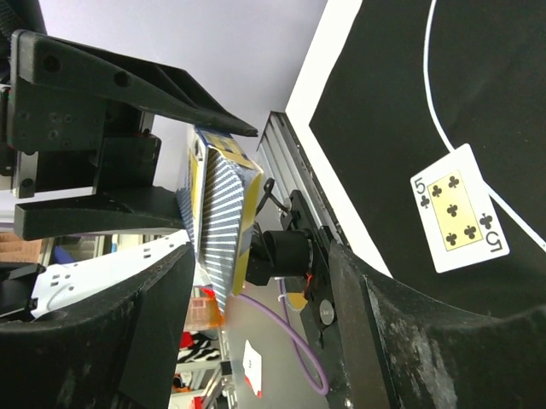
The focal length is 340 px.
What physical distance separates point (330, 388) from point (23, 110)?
407 millimetres

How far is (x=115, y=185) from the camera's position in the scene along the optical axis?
9.08 inches

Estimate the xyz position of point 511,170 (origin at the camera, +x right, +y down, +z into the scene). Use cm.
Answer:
(16.0, -2.4, 22.4)

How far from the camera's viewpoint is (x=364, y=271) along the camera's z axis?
4.26 inches

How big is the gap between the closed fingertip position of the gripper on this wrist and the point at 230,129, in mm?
84

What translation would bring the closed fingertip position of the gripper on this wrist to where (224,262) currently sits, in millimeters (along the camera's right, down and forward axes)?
(-17, 6, 6)

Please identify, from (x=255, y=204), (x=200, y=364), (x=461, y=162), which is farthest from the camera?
(x=200, y=364)

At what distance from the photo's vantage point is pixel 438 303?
83mm

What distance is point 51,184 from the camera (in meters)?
0.204

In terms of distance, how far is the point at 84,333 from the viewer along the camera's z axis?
2.50 inches

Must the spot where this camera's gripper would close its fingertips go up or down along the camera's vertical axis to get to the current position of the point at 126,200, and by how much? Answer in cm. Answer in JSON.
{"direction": "up", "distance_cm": 2.3}

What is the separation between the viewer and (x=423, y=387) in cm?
6.2

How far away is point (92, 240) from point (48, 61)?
2882 millimetres

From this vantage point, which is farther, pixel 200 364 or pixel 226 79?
pixel 200 364

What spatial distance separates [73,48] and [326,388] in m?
0.387

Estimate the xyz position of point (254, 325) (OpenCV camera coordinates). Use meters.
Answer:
(-0.040, 0.233, 0.650)

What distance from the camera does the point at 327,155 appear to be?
44.3 centimetres

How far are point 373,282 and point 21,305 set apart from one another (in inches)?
15.82

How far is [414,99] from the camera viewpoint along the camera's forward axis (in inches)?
12.11

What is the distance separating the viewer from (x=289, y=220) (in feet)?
1.651

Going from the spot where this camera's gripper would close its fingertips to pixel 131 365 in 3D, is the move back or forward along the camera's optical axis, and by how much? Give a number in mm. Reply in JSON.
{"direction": "back", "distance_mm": 65}

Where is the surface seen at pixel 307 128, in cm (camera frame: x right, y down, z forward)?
(4.8, -11.6, 49.8)

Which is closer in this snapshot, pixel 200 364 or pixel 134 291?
pixel 134 291

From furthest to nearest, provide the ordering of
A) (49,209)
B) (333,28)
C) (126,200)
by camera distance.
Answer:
1. (333,28)
2. (126,200)
3. (49,209)

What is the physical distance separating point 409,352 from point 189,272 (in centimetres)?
9.8

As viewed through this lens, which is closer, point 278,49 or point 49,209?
point 49,209

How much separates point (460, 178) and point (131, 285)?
0.251 metres
